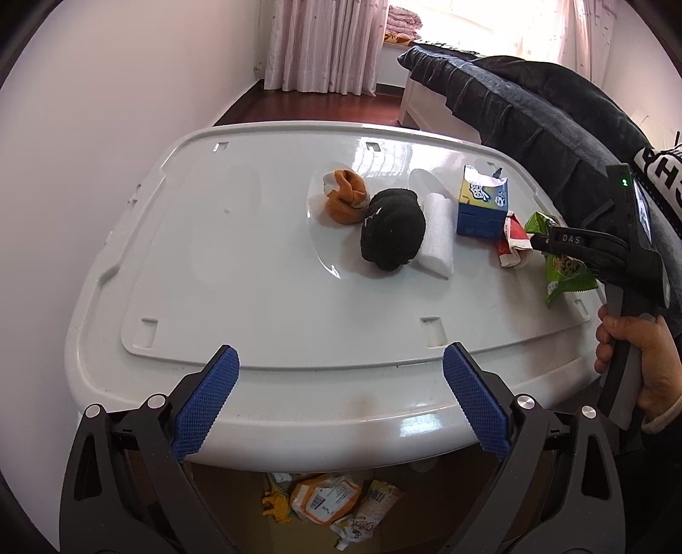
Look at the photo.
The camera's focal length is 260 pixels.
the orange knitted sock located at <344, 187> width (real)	4 cm
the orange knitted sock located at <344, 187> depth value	23 cm
